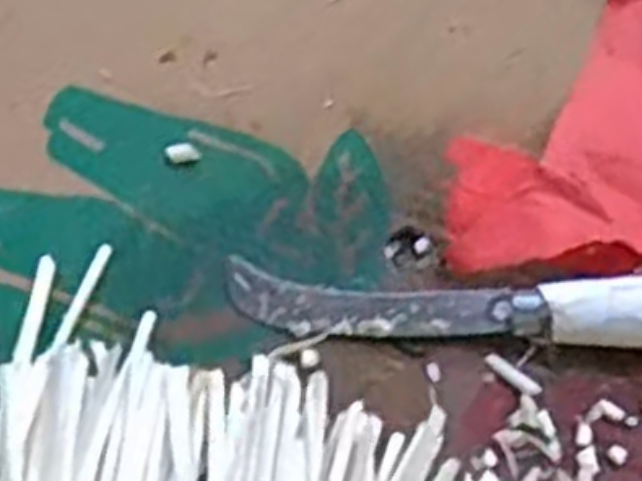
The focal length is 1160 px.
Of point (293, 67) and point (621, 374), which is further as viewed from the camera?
point (293, 67)

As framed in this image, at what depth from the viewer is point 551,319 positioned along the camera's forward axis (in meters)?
0.43

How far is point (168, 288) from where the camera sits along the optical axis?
1.504 ft

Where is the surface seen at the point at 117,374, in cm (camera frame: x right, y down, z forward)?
(-7.6, 5.0, 43.4)

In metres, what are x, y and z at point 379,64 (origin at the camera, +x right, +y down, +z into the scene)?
(0.025, -0.075, 0.492)

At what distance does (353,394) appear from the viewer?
1.438ft

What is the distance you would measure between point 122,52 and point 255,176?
84mm

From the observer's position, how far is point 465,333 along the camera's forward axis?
436 millimetres

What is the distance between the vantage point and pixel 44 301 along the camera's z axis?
17.90 inches

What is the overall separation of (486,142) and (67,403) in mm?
193

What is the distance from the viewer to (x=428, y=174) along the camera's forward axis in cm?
47.1

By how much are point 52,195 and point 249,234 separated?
0.276 ft

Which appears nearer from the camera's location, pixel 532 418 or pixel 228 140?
pixel 532 418

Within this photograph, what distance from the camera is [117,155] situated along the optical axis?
1.585 ft

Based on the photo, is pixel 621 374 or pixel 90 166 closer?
pixel 621 374

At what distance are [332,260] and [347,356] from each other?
40 mm

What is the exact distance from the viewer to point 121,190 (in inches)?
18.81

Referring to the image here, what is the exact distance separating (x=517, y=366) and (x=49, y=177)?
0.673 ft

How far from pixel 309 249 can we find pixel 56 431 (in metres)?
0.12

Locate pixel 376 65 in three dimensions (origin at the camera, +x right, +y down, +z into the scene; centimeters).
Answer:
(2.4, -7.4, 49.2)

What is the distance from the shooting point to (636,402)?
0.43 m
